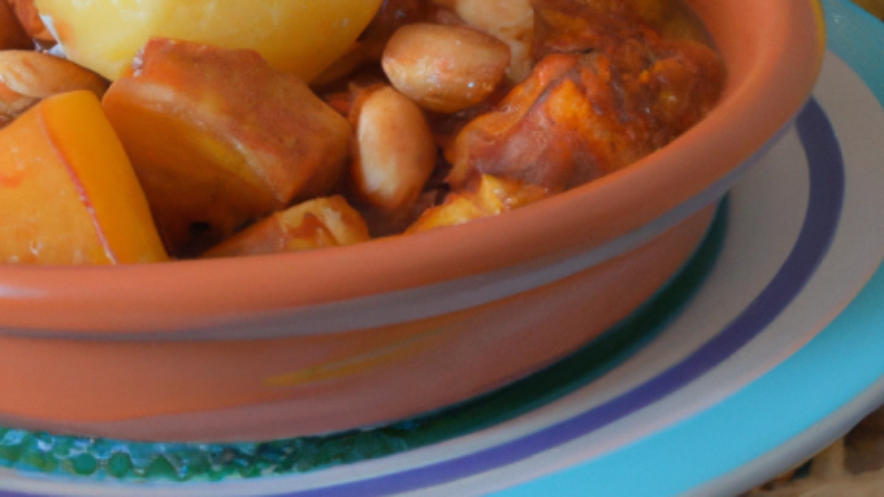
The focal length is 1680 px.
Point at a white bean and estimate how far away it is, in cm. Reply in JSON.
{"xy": [26, 79], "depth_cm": 29.4}
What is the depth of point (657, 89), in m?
0.287
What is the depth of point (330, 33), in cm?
30.3
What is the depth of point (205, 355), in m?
0.245
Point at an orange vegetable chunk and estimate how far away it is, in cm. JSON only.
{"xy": [41, 195], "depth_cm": 26.0}
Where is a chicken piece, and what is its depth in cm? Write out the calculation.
Location: (588, 114)
Endpoints: (453, 164), (719, 66)
Size in pixels = √((719 - 453)² + (164 - 66)²) = 283 px
Physical size ≈ 4.7 cm
Depth = focal length × physical size / size in pixels = 1680 × 4.7 / 283 = 27.9 cm
